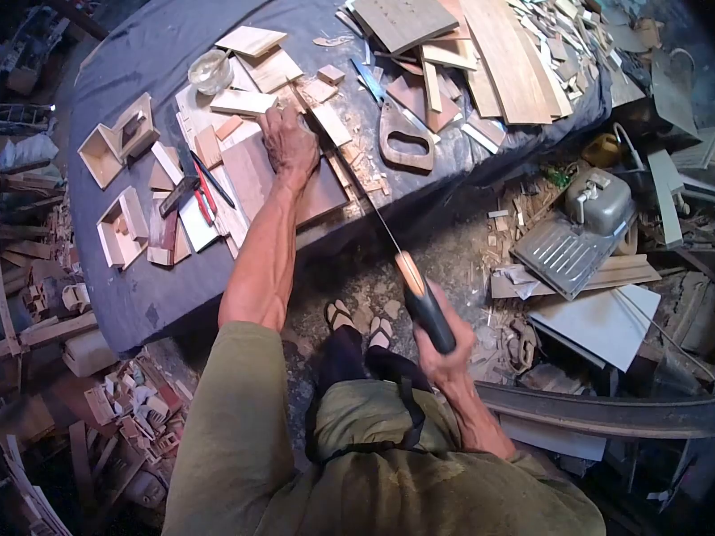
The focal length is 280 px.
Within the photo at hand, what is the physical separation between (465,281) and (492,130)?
917 millimetres

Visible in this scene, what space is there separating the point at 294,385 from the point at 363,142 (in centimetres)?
121.1

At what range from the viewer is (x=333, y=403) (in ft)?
1.734

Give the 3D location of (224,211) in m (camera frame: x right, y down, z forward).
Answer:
(-0.232, -0.098, 0.432)

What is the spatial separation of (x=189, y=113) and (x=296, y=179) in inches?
12.98

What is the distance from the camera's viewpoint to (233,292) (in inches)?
9.78

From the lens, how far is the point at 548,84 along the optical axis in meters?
0.429

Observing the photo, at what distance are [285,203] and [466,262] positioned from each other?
44.34 inches

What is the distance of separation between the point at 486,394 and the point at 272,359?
1328 mm

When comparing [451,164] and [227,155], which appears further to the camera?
[451,164]

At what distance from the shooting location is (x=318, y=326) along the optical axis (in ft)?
4.168

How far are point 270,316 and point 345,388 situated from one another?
37.6 centimetres

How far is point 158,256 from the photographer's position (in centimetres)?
43.2

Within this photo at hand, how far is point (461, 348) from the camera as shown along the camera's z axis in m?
0.304

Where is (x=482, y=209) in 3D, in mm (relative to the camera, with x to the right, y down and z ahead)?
(625, -288, 1247)

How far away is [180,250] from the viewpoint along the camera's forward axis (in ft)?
1.472

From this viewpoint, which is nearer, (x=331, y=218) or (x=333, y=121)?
(x=333, y=121)

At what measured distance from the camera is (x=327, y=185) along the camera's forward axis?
419mm

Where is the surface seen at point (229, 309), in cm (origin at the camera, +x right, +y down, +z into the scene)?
(-12.3, 4.0, 24.2)

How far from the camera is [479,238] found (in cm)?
126.0

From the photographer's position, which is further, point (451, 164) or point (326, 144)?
point (451, 164)
